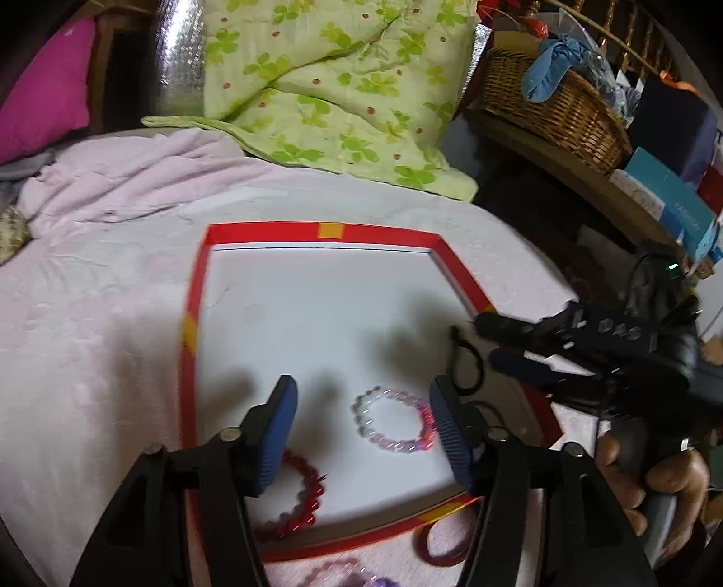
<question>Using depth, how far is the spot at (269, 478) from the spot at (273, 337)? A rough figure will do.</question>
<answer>about 14 cm</answer>
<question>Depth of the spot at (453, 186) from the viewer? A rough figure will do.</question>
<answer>about 58 cm</answer>
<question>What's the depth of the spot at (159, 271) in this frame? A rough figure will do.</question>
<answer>about 21 cm</answer>
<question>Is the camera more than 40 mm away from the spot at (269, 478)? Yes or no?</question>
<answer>yes</answer>
